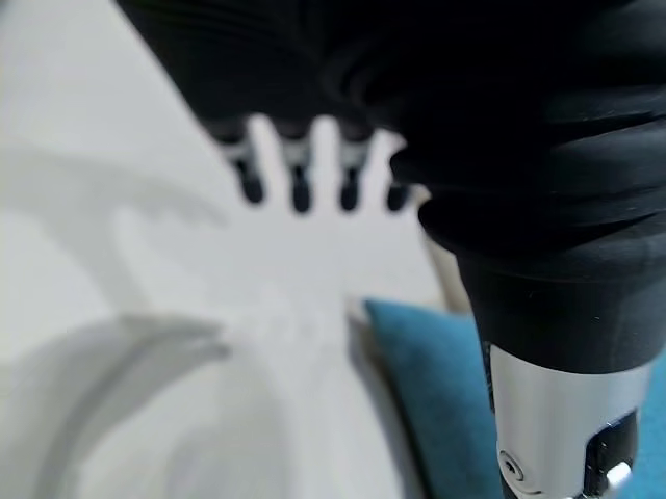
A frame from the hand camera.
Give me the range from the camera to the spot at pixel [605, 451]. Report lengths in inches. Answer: about 3.7 in
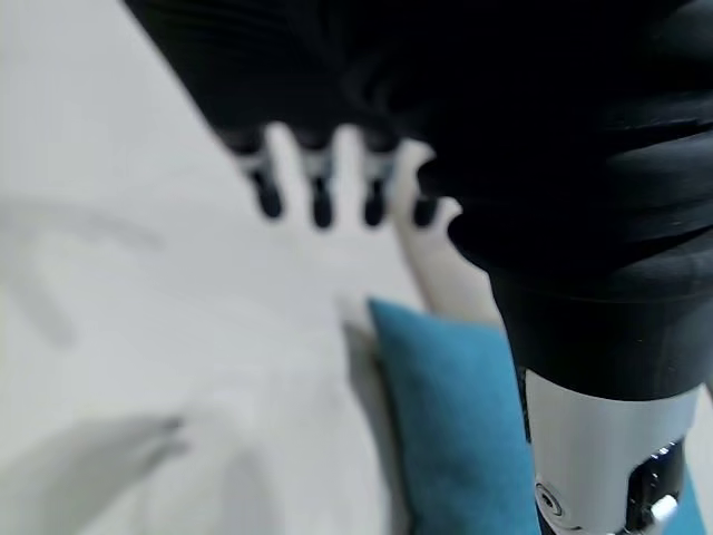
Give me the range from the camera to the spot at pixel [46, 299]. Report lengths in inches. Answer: about 9.1 in
